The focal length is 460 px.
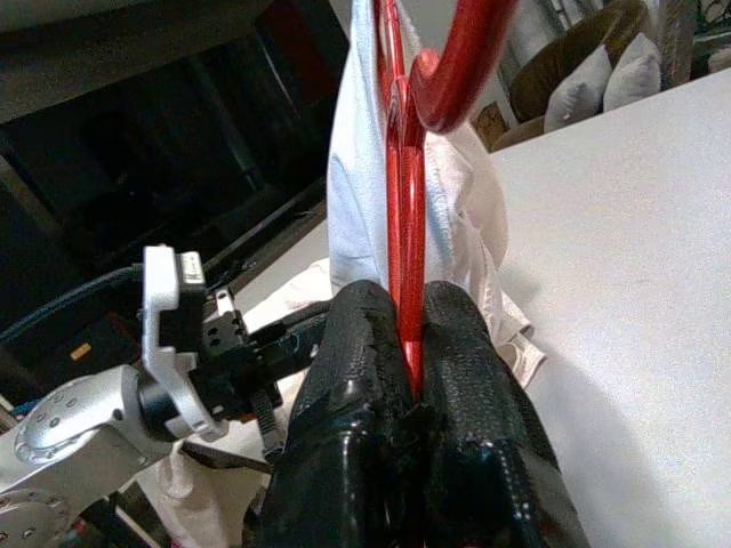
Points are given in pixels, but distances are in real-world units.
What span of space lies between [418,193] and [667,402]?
231 mm

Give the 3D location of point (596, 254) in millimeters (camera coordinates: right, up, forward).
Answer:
(195, 14, 390)

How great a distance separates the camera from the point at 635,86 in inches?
48.63

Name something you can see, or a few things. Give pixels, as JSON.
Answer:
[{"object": "red wire", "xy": [399, 227]}]

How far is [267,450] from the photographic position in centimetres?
25.0

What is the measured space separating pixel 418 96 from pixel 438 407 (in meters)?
0.04

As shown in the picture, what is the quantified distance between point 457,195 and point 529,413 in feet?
0.37

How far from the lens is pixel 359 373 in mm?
62

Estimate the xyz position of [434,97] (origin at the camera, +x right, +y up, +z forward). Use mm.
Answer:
(9, 23, 60)

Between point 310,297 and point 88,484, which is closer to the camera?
point 88,484

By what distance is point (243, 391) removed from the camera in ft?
0.86

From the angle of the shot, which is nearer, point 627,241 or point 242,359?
point 242,359

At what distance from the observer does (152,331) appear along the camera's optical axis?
211mm

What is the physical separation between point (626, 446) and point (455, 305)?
0.674ft

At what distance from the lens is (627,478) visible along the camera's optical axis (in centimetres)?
21.6

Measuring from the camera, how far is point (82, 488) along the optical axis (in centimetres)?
23.9

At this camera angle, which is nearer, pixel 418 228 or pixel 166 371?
pixel 418 228

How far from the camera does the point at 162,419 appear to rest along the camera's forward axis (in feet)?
0.82
